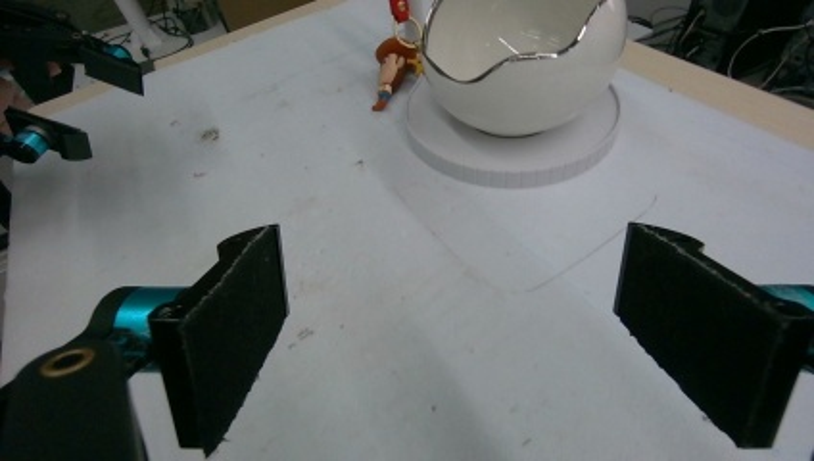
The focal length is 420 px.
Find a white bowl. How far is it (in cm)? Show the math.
Location: (502, 98)
Edge pixels: (425, 68), (615, 68)
Size in pixels = 615 - 425 = 190 px
True size ≈ 11.8 cm
Depth = focal length × true size / size in pixels = 420 × 11.8 / 190 = 26.1 cm
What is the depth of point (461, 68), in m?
0.319
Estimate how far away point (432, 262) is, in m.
0.256
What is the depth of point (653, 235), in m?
0.088
